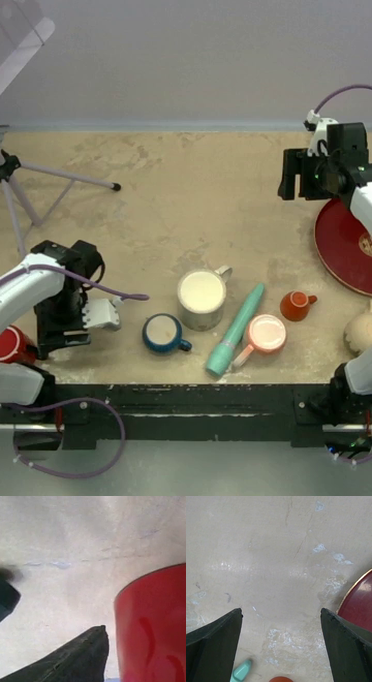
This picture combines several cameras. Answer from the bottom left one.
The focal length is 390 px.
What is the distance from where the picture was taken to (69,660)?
11.3 centimetres

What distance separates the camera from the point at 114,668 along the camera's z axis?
34.6cm

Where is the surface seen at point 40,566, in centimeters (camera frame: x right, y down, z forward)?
(-2.2, -1.0, 18.6)

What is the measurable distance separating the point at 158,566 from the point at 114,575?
22 mm

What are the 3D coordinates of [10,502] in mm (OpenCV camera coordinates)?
(-27, -30, 148)

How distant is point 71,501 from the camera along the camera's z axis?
14.6 centimetres

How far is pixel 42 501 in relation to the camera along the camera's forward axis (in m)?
0.15

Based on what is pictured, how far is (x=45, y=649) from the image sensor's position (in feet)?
0.94

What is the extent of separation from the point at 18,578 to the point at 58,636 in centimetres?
7.8

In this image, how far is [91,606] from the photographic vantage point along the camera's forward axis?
8.93 inches

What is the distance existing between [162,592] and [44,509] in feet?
0.21

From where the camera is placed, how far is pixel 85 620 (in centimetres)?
24.3

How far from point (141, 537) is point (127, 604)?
4.2cm

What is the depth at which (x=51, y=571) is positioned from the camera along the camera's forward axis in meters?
0.19

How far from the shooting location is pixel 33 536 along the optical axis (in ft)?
0.55

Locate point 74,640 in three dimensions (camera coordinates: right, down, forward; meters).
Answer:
(-0.005, 0.016, 0.131)

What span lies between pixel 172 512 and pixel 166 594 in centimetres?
4.4
